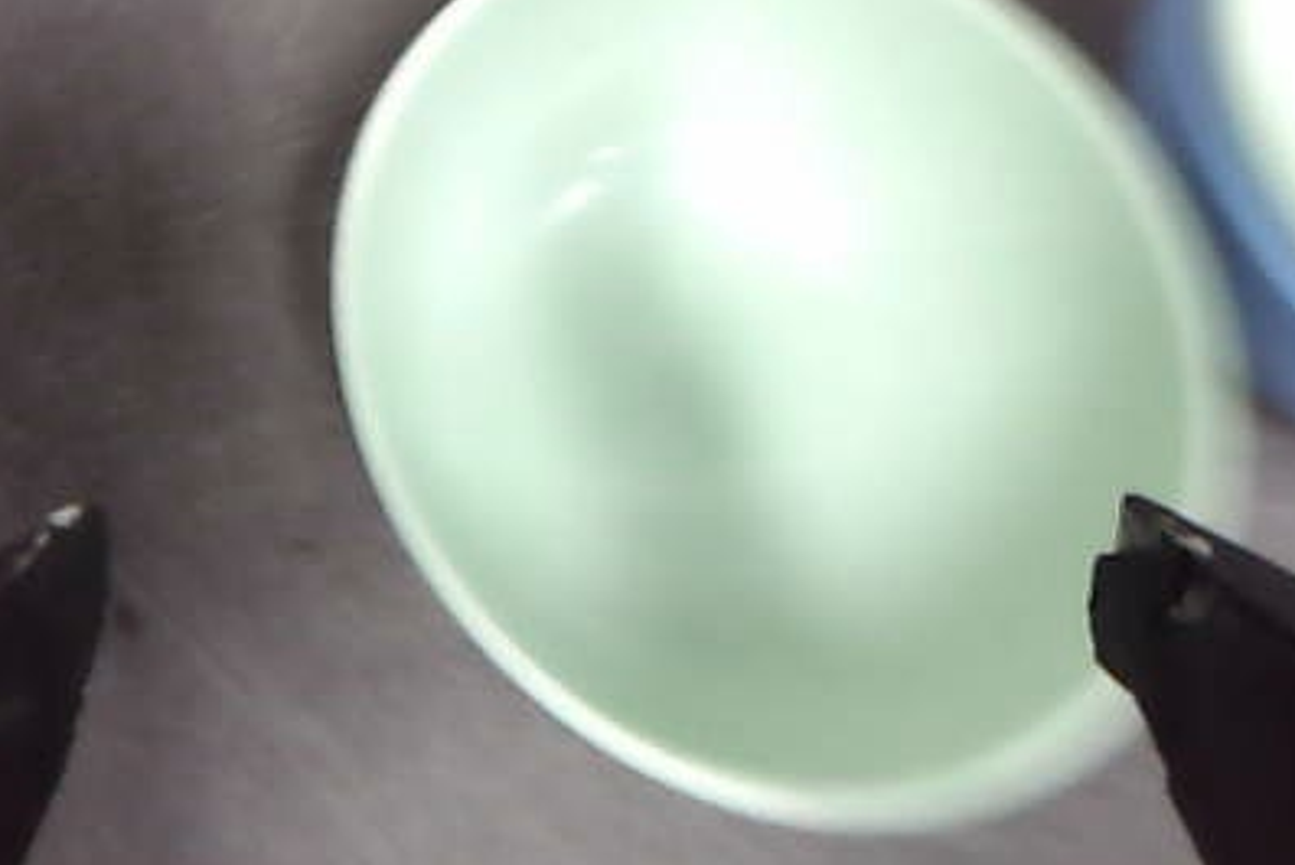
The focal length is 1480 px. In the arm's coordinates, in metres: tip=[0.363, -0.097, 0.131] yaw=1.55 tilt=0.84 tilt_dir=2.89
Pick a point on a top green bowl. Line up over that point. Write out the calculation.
Top green bowl: pixel (777, 314)
Spot straight below the gripper: (428, 738)
Gap right in the image ≈ 0.057 m
Gap up in the image ≈ 0.074 m
Image right, in the arm's axes = (cos(yaw), sin(yaw)) = (cos(1.55), sin(1.55)) = (0.021, 1.000)
Image up, in the arm's axes = (-sin(yaw), cos(yaw)) = (-1.000, 0.021)
Move = gap right × image right + gap up × image up = 0.057 × (0.021, 1.000) + 0.074 × (-1.000, 0.021) = (-0.073, 0.059) m
Target = tip + move = (0.363, -0.097) + (-0.073, 0.059) = (0.290, -0.038) m
Length of the move = √((-0.073)² + 0.059²) = 0.094 m
Lined up before the move (within 0.02 m)? 0.094 ≥ 0.02, so no
